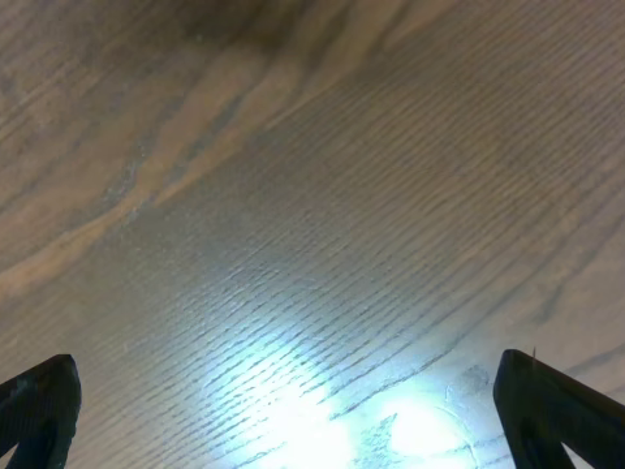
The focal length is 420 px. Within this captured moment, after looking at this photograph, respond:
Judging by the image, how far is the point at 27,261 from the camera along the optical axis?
0.232m

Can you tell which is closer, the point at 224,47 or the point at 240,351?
the point at 224,47

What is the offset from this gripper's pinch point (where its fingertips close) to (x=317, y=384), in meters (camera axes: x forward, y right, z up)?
(0.157, 0.009, -0.055)

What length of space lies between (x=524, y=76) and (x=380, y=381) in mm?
187

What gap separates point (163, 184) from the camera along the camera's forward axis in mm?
230

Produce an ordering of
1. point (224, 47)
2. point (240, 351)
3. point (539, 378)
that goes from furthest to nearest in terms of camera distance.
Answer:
point (240, 351) → point (224, 47) → point (539, 378)

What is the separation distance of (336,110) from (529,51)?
4.18 inches

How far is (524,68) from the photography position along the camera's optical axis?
231 millimetres

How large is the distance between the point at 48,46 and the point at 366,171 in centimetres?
18.4

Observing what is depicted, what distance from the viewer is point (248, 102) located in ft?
0.741

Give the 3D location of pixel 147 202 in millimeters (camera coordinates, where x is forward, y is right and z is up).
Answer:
(231, -92, 18)

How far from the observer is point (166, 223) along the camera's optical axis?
9.17 inches

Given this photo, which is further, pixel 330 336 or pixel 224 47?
pixel 330 336

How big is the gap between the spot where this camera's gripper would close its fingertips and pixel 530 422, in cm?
5.1

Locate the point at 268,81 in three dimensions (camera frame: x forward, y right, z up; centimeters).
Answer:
(22.5, -2.4, 8.2)

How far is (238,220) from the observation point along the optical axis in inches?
9.25

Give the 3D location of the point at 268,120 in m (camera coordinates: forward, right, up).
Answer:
(0.228, -0.024, 0.062)

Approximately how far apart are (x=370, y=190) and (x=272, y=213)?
2.18 inches

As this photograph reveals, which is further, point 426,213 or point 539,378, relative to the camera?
point 426,213

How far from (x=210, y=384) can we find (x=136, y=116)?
0.525 ft

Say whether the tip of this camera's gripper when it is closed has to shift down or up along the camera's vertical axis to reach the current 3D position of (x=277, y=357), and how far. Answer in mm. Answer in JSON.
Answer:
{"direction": "down", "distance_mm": 38}

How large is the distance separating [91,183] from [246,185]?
0.285ft

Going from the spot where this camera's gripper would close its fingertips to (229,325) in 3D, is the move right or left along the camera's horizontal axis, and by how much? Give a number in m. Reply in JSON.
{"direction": "left", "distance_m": 0.042}

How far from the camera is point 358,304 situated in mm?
246

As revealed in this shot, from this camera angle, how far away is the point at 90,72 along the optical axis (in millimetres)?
219

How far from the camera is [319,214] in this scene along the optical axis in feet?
0.777

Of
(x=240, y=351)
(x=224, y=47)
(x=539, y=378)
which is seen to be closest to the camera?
(x=539, y=378)
